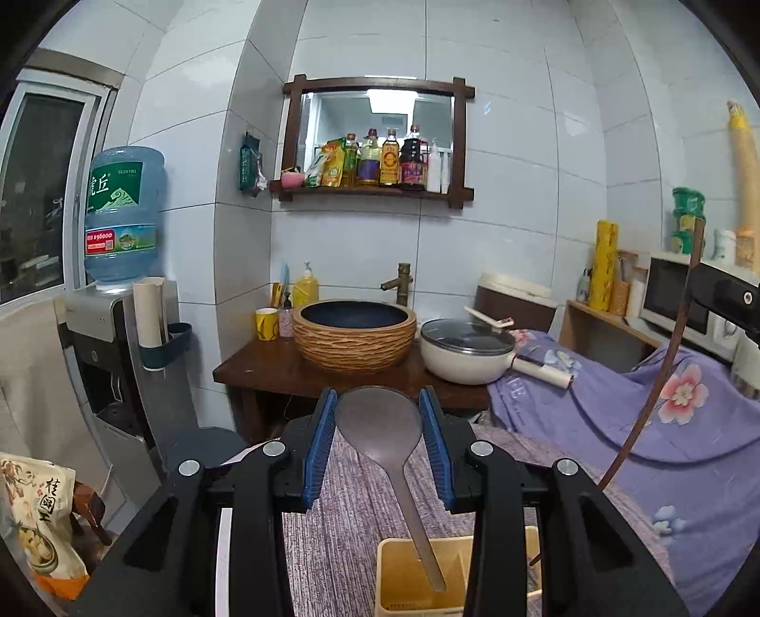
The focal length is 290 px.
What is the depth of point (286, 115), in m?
0.95
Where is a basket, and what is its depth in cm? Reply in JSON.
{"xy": [402, 566], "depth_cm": 18.9}
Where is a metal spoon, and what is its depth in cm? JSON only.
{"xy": [375, 418], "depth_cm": 11.8}
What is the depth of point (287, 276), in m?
1.13
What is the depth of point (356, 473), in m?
0.44
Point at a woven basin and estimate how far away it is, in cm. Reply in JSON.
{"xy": [341, 335], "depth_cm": 73.2}
